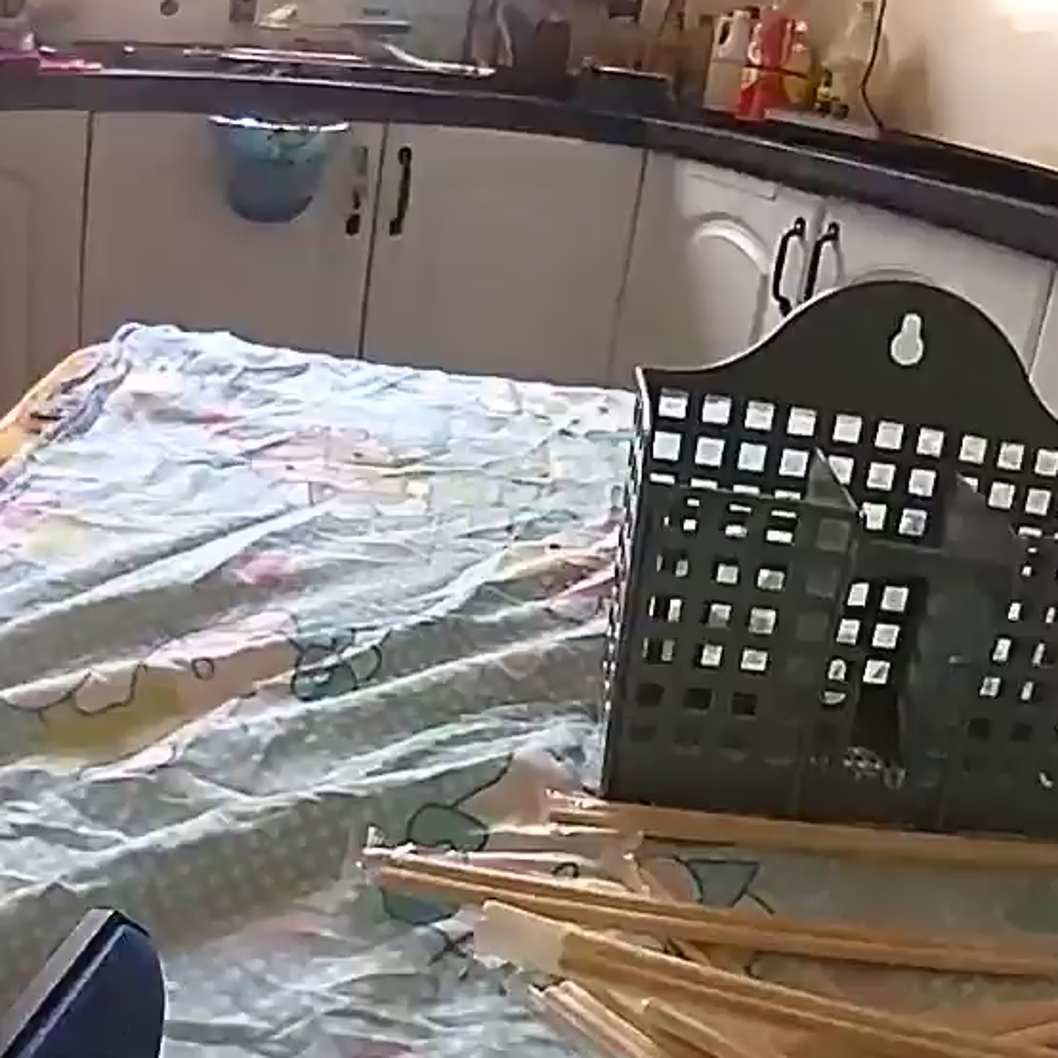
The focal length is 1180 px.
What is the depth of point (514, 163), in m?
1.632
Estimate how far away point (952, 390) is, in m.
0.384
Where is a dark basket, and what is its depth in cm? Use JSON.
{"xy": [896, 594], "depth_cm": 34.8}
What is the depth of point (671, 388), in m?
0.381
